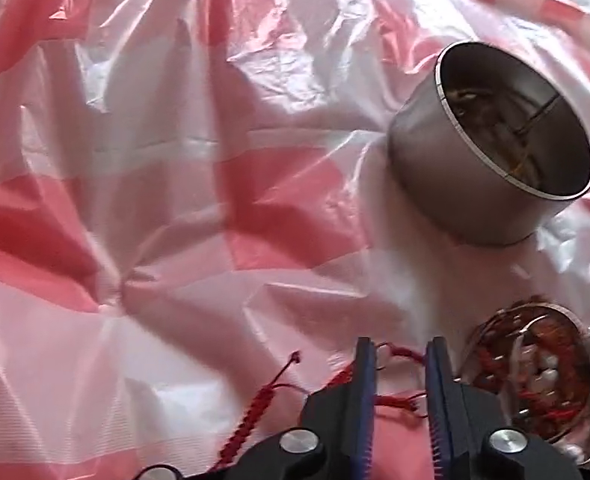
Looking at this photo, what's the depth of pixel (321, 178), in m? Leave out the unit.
0.188

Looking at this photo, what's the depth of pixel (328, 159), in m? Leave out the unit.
0.195

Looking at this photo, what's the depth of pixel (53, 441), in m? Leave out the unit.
0.103

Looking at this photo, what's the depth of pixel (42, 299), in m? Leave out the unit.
0.135

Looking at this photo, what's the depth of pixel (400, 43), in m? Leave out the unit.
0.254

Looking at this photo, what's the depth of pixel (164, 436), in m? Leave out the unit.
0.119

